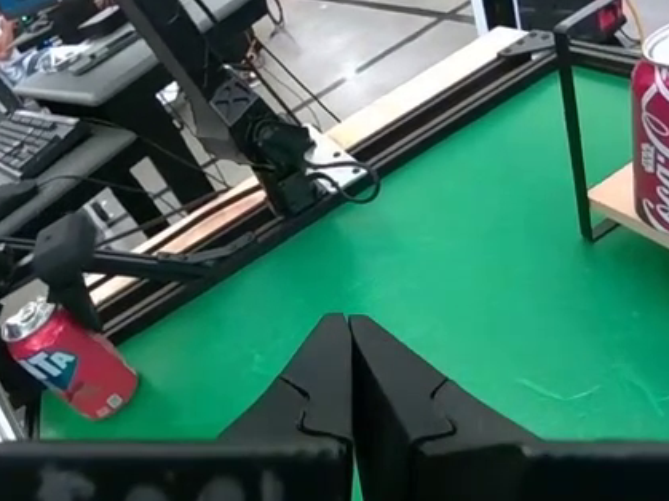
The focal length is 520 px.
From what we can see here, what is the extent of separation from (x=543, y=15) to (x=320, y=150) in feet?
6.987

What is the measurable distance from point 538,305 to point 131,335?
415mm

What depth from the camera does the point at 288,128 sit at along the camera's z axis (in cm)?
53.5

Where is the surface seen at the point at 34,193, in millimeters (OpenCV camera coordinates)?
(-505, -95, 831)

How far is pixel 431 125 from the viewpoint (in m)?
0.624

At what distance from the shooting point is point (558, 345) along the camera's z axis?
377mm

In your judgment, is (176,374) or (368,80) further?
(368,80)

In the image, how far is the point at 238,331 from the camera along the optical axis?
506mm

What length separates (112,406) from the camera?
0.474 m

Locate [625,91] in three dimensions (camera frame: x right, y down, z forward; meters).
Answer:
(0.302, -0.166, 0.559)

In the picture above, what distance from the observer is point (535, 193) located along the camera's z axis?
49.7 cm

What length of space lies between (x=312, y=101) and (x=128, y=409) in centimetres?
257.8

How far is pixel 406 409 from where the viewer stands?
68mm

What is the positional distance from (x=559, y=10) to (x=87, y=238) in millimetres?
2413

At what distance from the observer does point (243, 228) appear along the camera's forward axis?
2.001ft

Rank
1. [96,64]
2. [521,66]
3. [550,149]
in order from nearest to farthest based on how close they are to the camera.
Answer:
1. [550,149]
2. [521,66]
3. [96,64]

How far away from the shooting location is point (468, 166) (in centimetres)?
56.4

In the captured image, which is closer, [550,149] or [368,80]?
[550,149]

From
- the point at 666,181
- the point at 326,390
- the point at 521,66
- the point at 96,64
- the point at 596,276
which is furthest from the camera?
the point at 96,64

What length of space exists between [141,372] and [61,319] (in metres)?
0.117

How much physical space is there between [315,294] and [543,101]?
345mm

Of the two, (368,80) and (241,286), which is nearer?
(241,286)

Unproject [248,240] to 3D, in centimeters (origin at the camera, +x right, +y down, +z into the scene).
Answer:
(-9.8, -1.2, 57.8)
